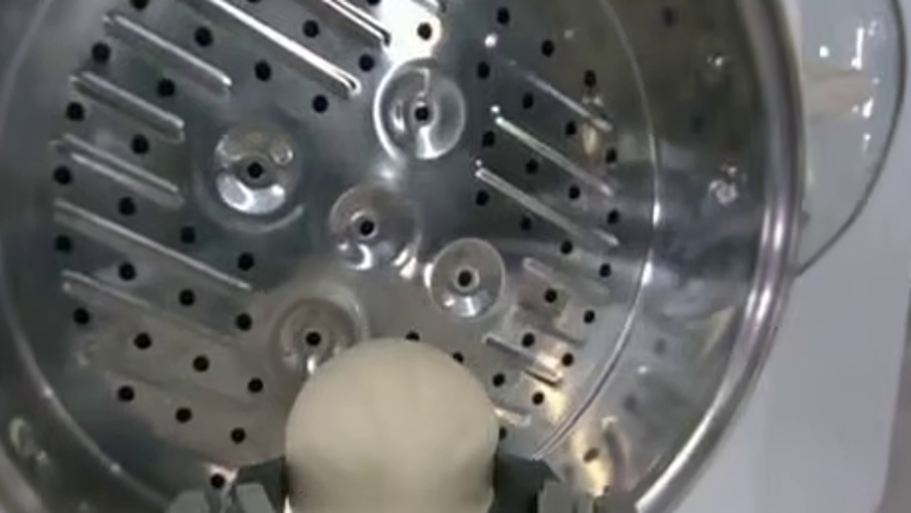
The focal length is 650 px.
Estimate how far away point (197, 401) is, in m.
0.274
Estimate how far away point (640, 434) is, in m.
0.276
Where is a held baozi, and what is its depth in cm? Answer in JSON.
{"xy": [389, 436], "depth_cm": 20.9}
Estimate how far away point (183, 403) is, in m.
0.272
